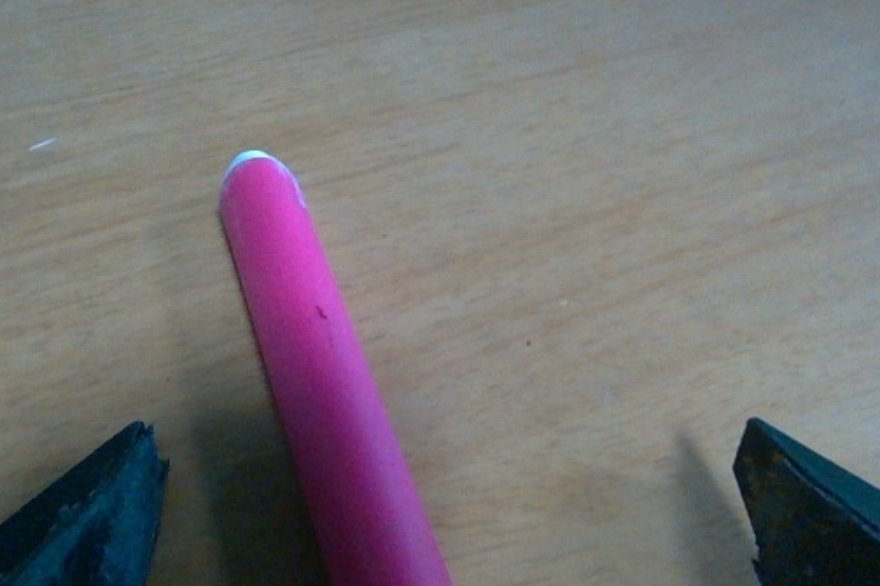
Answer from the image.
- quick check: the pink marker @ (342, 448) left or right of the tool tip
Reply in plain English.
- With respect to the fingers, the pink marker @ (342, 448) is located on the left.
